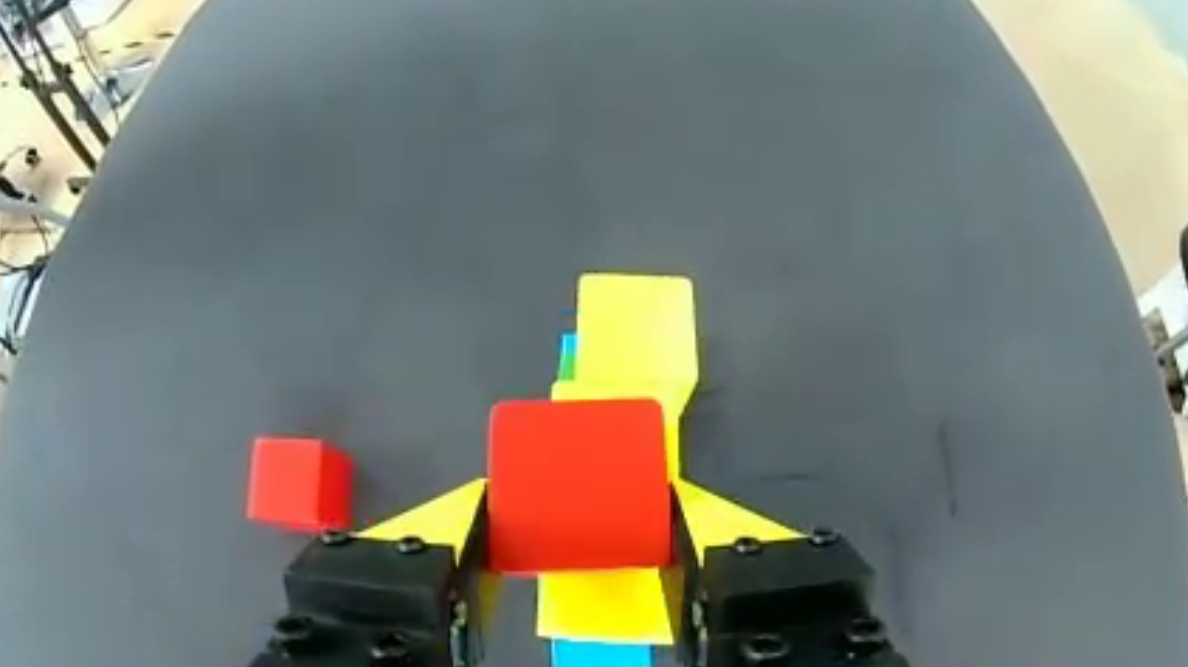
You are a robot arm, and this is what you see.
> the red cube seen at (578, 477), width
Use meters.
Approximately 0.031 meters.
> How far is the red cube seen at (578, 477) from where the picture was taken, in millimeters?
Approximately 98 millimeters.
